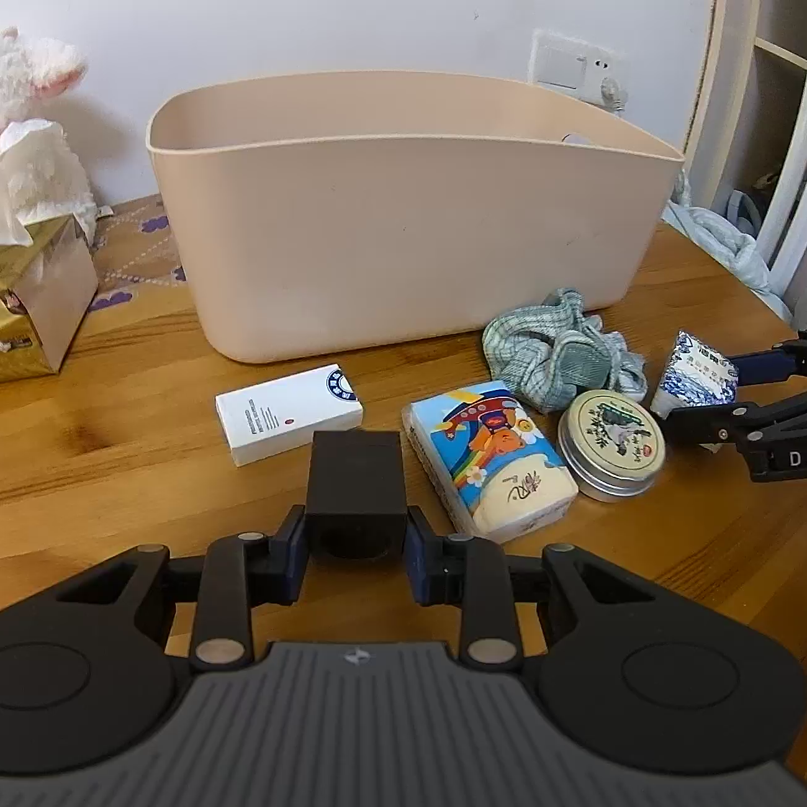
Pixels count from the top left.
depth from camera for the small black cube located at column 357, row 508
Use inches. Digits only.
5.3

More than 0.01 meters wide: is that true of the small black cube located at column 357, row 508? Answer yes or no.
yes

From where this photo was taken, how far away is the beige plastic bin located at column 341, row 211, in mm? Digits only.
166

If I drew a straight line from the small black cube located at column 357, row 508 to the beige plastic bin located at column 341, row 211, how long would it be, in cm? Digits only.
10.9

